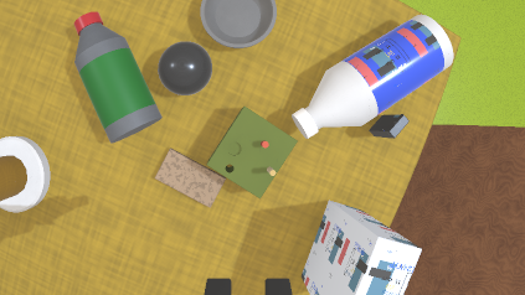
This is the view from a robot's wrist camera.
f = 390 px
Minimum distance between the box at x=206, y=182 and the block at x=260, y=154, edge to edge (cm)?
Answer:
0.6
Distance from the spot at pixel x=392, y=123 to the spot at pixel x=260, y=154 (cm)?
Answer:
14.3
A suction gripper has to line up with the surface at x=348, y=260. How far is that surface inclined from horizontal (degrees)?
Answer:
90
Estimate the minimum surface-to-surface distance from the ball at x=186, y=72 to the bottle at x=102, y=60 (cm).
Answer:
1.5
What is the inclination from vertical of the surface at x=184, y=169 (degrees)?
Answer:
90
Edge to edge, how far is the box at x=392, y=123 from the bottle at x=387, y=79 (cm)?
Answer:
1.0
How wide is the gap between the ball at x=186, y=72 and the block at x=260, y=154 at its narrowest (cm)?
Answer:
4.4
